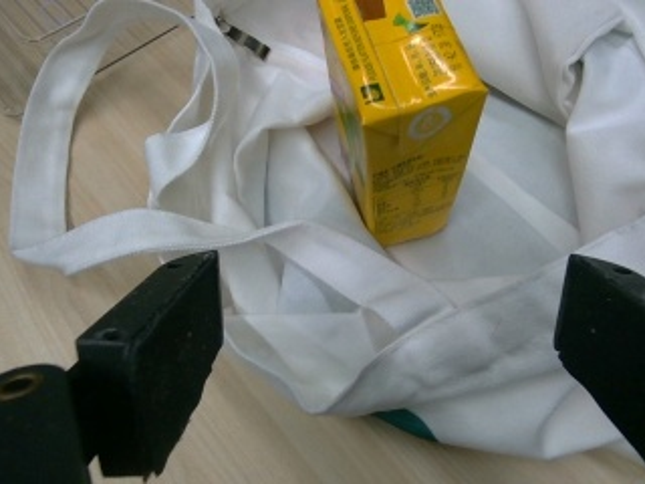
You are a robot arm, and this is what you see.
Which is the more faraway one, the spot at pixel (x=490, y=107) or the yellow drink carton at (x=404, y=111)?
spot at pixel (x=490, y=107)
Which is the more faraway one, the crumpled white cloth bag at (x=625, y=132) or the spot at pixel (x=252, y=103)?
spot at pixel (x=252, y=103)
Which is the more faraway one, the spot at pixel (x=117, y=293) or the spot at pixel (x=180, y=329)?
spot at pixel (x=117, y=293)
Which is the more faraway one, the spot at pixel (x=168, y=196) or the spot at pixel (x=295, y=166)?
spot at pixel (x=295, y=166)
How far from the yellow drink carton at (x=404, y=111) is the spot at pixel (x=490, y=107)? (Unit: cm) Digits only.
15.7
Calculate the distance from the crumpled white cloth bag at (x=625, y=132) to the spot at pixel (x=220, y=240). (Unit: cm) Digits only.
19.4
